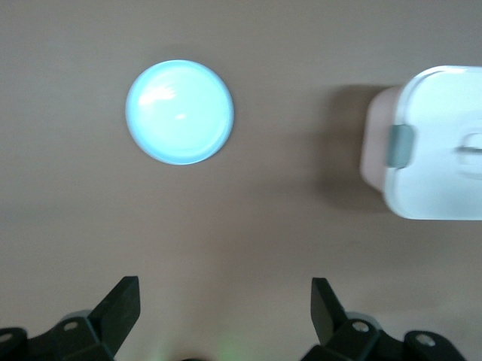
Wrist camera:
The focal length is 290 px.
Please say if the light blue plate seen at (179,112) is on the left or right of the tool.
Pretty sure it's left.
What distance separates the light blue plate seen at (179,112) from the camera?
It's roughly 0.532 metres from the lens.
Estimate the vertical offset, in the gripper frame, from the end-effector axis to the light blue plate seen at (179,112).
I'd say 0.160 metres up.
